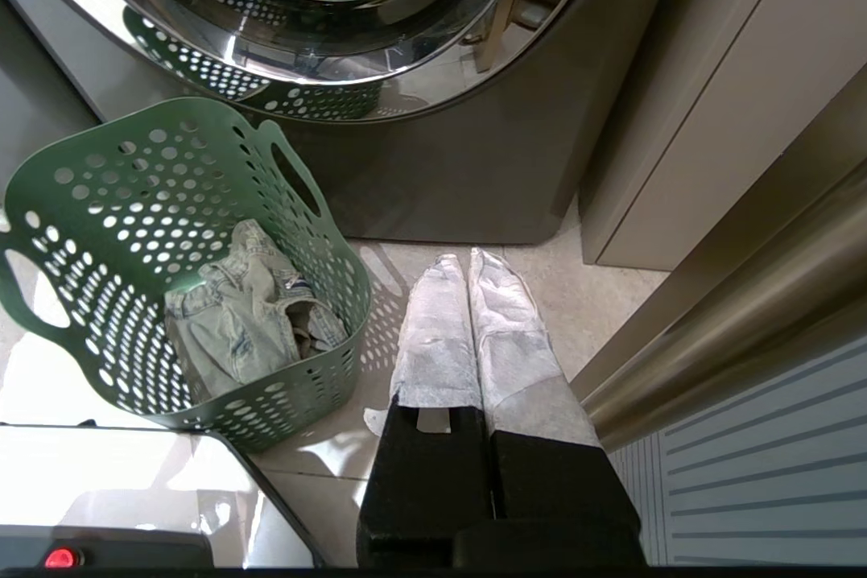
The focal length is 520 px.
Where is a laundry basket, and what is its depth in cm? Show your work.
Location: (106, 183)
Opposite edges: (91, 129), (277, 443)
Size in the image = √((277 - 91)² + (443 - 129)²) = 365 px
True size ≈ 44.2 cm
Distance = focal length × true size / size in the image = 520 × 44.2 / 365 = 63.0 cm
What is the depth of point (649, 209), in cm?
71.7
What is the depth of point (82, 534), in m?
0.469
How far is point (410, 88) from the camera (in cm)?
55.1
